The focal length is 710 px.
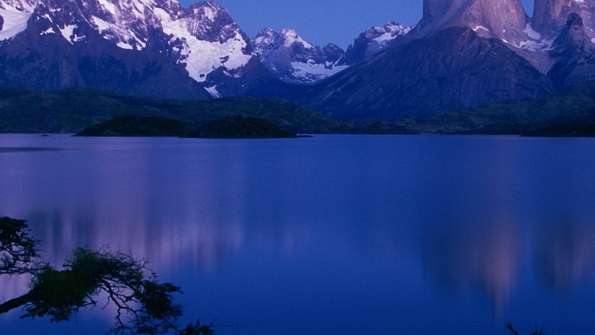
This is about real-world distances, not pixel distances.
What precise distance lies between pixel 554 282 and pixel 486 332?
8.97 metres

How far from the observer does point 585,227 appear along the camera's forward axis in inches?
1931

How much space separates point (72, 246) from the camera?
135 ft

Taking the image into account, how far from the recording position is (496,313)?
27.1 m

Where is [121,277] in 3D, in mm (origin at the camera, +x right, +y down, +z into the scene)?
(-4817, 3005, 19810)

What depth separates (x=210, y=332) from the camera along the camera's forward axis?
23.6 metres

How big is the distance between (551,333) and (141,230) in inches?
1216

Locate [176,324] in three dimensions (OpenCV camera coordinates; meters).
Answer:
(-4.28, 5.54, 25.69)

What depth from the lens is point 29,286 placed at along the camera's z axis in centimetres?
3161

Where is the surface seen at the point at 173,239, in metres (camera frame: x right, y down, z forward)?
(-7.81, 4.50, 45.48)

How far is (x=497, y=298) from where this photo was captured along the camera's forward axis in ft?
97.0

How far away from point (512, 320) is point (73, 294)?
1570 cm

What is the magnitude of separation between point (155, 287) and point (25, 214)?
38.4 m

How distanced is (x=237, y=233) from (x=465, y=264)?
17294 millimetres

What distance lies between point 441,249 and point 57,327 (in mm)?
22956

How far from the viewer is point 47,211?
5840cm

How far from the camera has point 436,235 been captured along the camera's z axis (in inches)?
1826

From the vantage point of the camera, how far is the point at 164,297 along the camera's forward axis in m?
21.6

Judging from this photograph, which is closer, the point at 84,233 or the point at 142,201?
the point at 84,233
